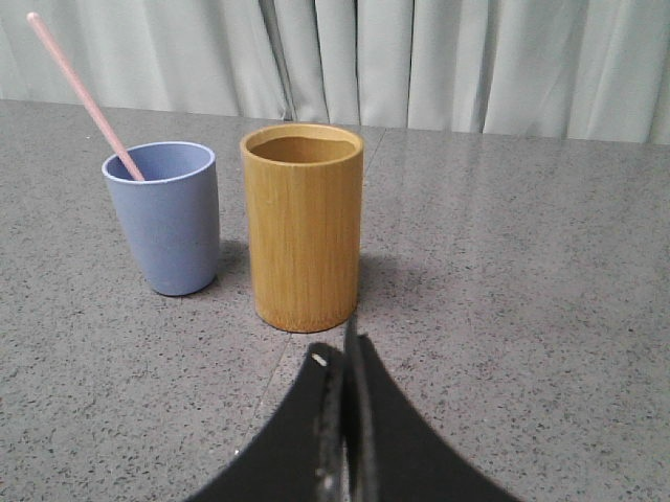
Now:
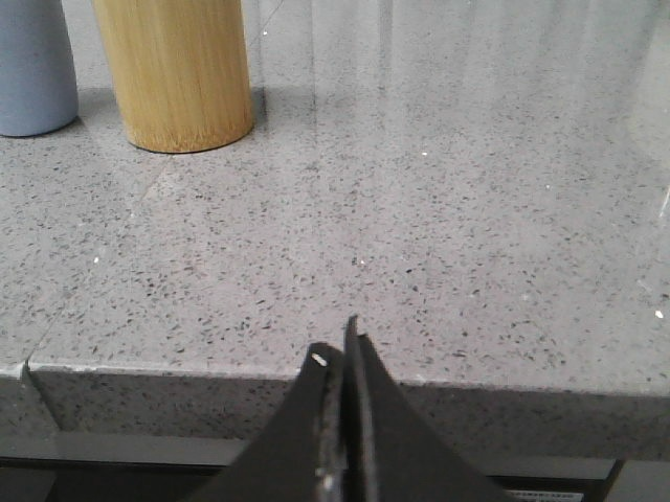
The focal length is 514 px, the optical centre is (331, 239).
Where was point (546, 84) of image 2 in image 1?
[624, 282]
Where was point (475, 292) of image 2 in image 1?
out of view
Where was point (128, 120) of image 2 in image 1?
[259, 301]
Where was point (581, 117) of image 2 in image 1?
[654, 333]
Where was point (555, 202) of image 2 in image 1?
[621, 443]
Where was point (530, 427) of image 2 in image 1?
out of view
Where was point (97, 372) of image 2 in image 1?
out of view
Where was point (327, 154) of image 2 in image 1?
[419, 349]
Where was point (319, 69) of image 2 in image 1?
[414, 235]
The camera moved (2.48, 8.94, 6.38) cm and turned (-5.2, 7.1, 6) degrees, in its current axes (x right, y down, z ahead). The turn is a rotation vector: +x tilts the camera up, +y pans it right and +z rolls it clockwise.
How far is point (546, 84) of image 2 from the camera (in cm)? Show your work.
Match in image 1: (624, 282)
Lens distortion: small
With the camera's turn undone = (624, 282) rotated by (5.2, -7.1, -6) degrees = (545, 208)
Shift in y = 208 − 84 = 124 px
Pixels from centre = 208 − 239 = -31 px
Depth = (focal length × move down − pixels from centre × move ahead) / shift = (514 × 8.94 − (-31) × 6.38) / 124 = (4595.16 − (-197.78)) / 124 = 4792.94 / 124 = 38.7 cm
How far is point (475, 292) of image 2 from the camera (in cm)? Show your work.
Match in image 1: out of view, so can't triangulate
Depth by eye ≈ 20.2 cm
